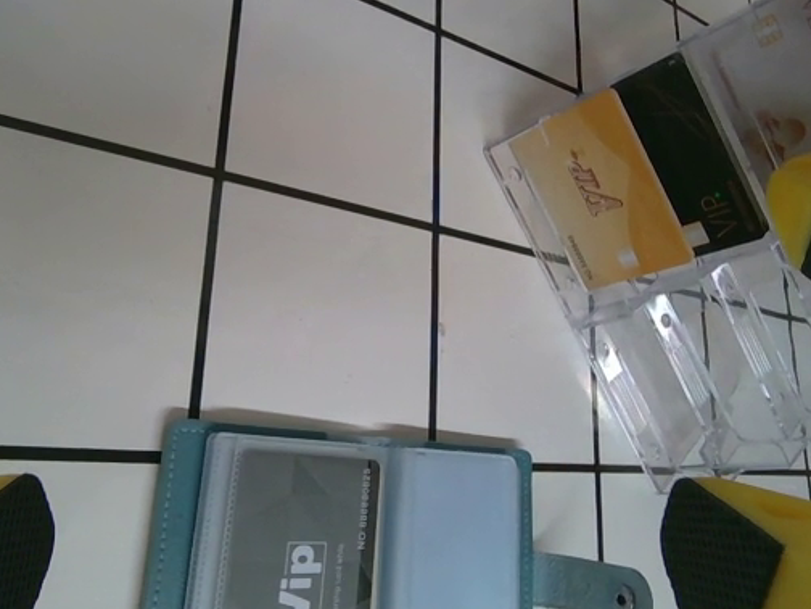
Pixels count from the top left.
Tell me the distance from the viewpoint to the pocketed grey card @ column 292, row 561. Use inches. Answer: Around 8.2 in.
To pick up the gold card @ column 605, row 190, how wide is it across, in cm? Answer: Around 5.0 cm.
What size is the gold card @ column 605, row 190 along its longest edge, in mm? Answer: Around 84 mm.
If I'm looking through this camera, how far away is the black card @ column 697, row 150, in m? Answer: Around 0.275 m.
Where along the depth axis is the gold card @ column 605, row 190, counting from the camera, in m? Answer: Around 0.292 m.
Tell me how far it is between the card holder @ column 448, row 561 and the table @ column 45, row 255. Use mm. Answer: Around 180 mm.
